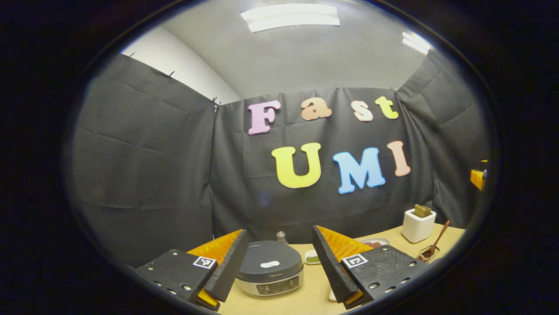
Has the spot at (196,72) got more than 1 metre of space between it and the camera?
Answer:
yes
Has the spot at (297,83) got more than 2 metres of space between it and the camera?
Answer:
yes
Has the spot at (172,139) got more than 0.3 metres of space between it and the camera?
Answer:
yes
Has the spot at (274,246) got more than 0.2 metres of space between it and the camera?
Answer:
yes
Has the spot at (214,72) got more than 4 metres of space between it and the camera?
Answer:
no
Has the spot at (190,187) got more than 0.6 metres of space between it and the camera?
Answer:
yes
